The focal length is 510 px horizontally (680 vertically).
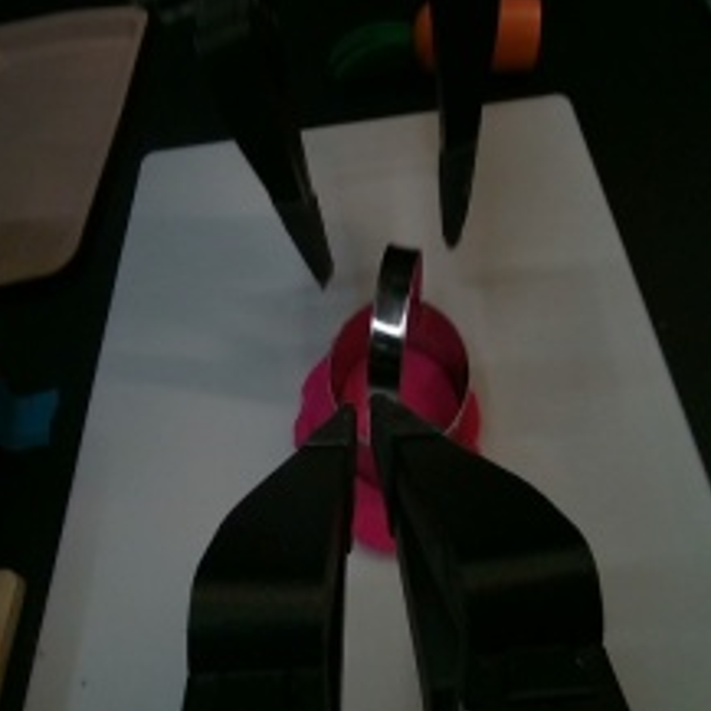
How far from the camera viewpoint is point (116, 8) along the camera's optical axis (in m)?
0.390

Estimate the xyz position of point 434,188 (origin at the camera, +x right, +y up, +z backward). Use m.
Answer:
(0.045, 0.072, -0.293)

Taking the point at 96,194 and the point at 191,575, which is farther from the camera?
the point at 96,194

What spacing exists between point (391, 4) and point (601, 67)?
5.95 inches

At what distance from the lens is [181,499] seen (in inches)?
8.85

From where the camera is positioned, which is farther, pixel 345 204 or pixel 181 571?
pixel 345 204

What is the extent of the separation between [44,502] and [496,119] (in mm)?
291

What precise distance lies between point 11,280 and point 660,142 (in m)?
0.376

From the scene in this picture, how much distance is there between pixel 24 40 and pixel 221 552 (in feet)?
1.481

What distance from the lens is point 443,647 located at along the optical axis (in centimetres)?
10.5

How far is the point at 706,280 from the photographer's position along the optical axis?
253mm

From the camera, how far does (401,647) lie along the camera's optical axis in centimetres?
19.1

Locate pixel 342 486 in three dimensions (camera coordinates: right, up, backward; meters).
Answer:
(-0.002, -0.019, -0.098)

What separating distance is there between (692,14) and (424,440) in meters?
0.365

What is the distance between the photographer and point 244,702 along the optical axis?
0.068 meters

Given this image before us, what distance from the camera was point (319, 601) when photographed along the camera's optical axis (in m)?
0.071

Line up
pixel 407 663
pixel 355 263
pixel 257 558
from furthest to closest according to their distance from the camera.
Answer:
1. pixel 355 263
2. pixel 407 663
3. pixel 257 558

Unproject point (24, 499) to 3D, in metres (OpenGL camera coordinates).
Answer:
(-0.152, -0.050, -0.231)

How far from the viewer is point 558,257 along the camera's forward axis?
10.46 inches

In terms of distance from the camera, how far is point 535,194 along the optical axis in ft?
0.936

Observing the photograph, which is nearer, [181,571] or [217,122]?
[181,571]

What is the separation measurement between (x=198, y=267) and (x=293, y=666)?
0.236m

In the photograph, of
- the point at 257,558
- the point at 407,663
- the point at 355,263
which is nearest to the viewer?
the point at 257,558
